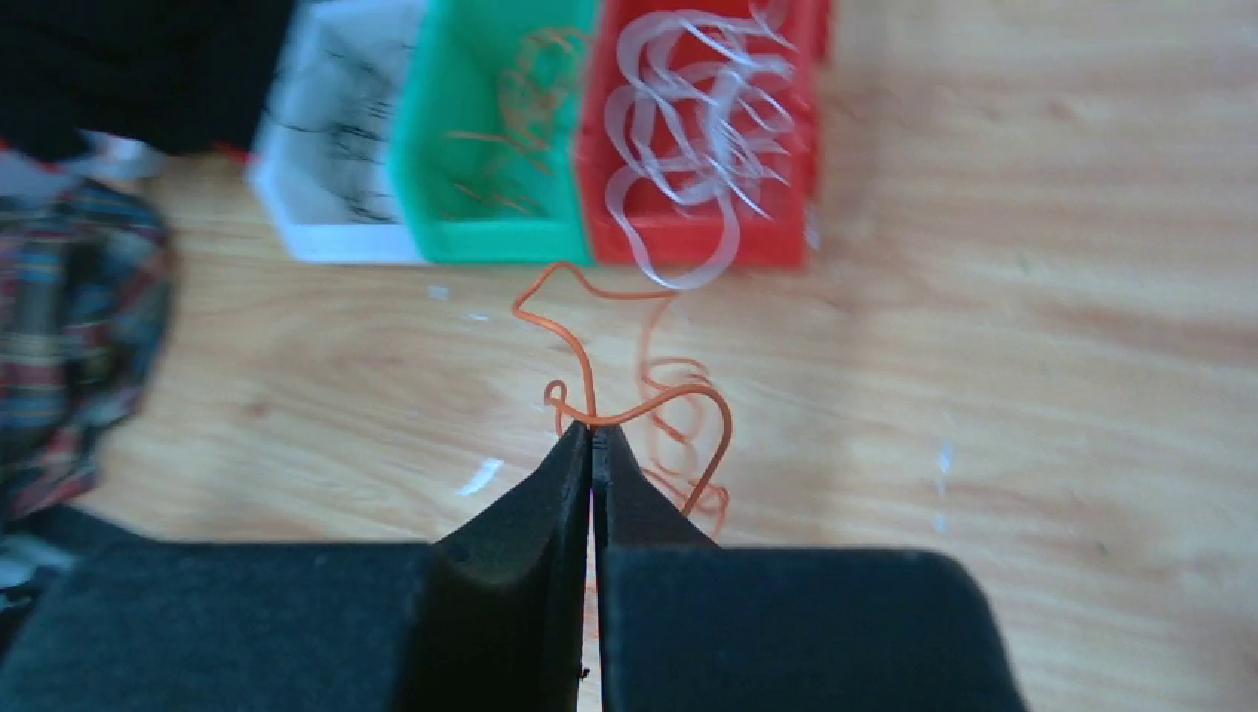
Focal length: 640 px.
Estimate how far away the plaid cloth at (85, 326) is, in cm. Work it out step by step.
Actual size: about 26.7 cm
Edges: (85, 183), (85, 490)
Size in the image = 490 - 183 = 307 px
Depth = focal length * actual size / size in the image = 640 * 26.7 / 307 = 55.7 cm
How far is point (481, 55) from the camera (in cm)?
43.7
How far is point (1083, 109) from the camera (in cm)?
32.4
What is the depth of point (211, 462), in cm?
48.8
